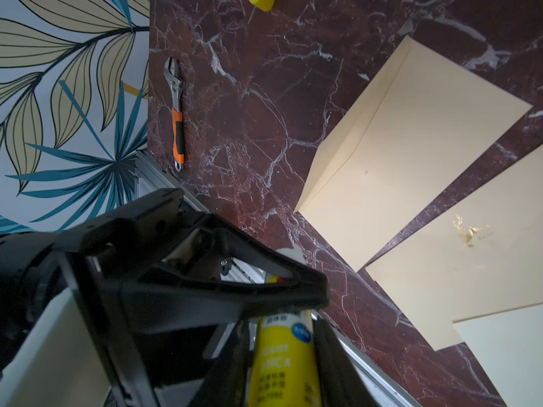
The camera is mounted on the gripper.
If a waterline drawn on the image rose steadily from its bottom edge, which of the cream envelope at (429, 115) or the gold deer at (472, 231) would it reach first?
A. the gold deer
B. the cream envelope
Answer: A. the gold deer
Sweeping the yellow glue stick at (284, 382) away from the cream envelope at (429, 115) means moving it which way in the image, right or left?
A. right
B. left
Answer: B. left
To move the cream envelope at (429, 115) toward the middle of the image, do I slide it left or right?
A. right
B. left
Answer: B. left
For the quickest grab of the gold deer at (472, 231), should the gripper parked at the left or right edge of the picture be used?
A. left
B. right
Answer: B. right
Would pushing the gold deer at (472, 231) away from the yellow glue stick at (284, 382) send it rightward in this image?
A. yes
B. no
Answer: A. yes
